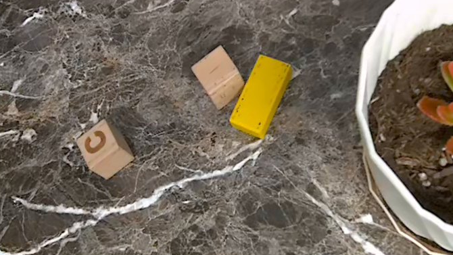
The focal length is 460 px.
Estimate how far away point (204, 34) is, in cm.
40.6
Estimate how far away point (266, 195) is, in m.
0.346
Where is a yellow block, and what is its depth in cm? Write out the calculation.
Pixel: (272, 74)
Edge pixels: (245, 133), (277, 60)
Size in the image = √((277 − 245)² + (133 − 60)²) = 80 px
Physical size ≈ 6.1 cm
Distance from the camera = focal length × physical size ÷ size in the image = 460 × 6.1 ÷ 80 = 35.1 cm
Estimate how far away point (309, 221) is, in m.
0.332
